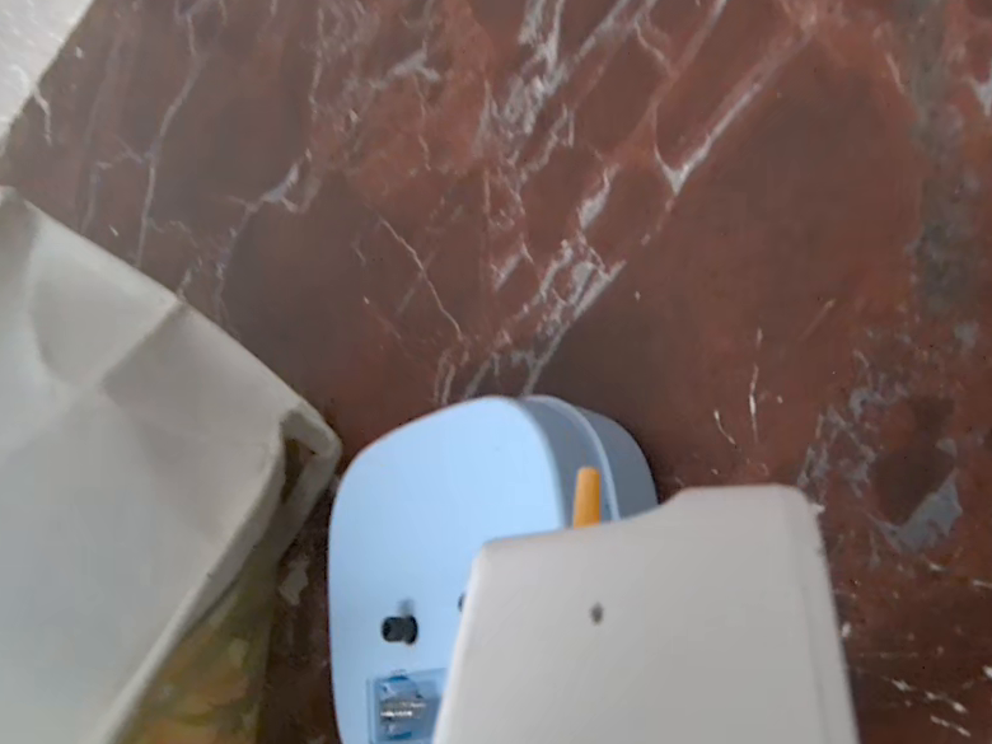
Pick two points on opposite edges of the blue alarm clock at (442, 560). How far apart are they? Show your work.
True span: about 10.0 cm
Opposite edges: (334, 697), (568, 403)
Span in pixels = sqrt((568 - 334)^2 + (697 - 403)^2) = 376 px
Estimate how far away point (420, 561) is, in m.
0.212
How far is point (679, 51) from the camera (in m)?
0.228
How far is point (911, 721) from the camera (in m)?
0.174
